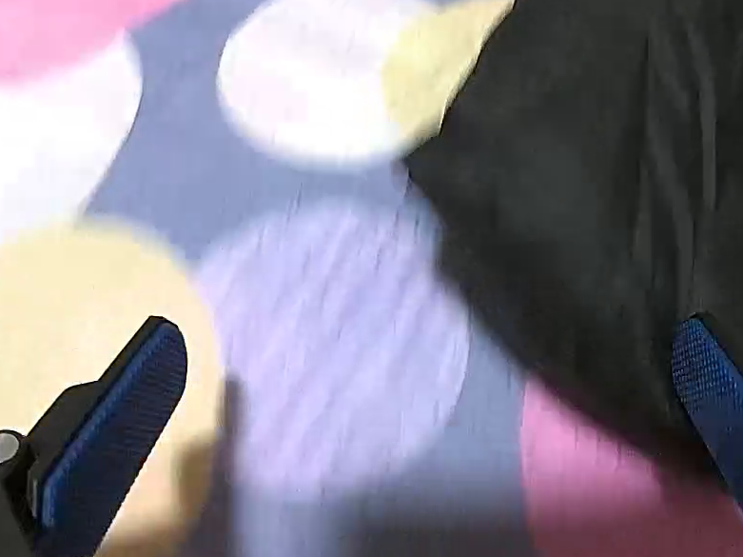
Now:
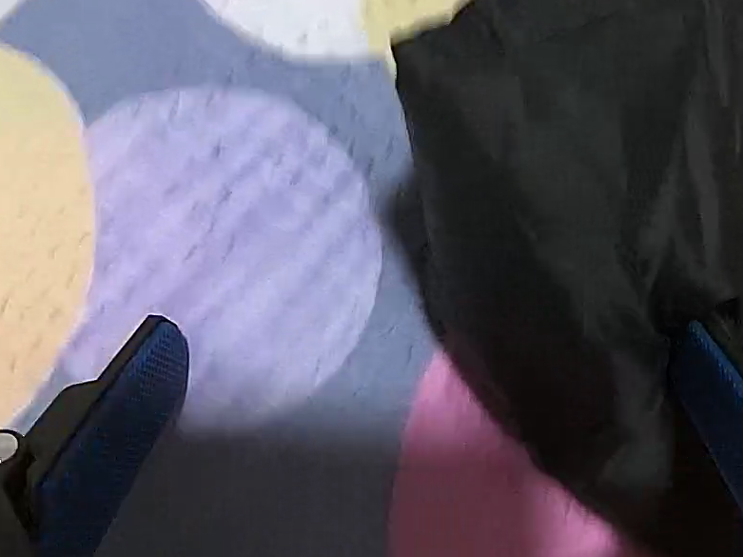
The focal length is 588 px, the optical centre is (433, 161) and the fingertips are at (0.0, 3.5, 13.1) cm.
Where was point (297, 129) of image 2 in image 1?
[366, 223]
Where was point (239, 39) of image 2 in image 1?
[295, 164]
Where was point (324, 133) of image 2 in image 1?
[391, 218]
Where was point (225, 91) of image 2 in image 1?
[299, 208]
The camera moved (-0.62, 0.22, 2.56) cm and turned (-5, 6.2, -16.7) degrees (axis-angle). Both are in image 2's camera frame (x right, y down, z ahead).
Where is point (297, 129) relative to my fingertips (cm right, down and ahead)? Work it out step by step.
Same point in image 1: (366, 223)
Lens distortion: too large to triangulate
Estimated depth ≈ 13.7 cm
Right of the camera = (x - centre x) * depth / focal length = (297 - 433) * 13.7 / 588 = -3.2 cm
Down from the camera = (y - centre y) * depth / focal length = (129 - 161) * 13.7 / 588 = -0.7 cm
Offset = (right, down, depth) - fingertips = (-3.2, -0.7, 13.7) - (0.0, 3.5, 13.1) = (-3.2, -4.2, 0.6) cm
If I closed now, would that point be between the fingertips? no
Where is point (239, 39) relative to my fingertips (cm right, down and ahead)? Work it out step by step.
Same point in image 1: (295, 164)
Lens distortion: too large to triangulate
Estimated depth ≈ 14.5 cm
Right of the camera ≈ -5.1 cm
Down from the camera ≈ -3.2 cm
Offset = (right, down, depth) - fingertips = (-5.1, -3.2, 14.5) - (0.0, 3.5, 13.1) = (-5.1, -6.7, 1.4) cm
If I closed now, would that point be between the fingertips? no
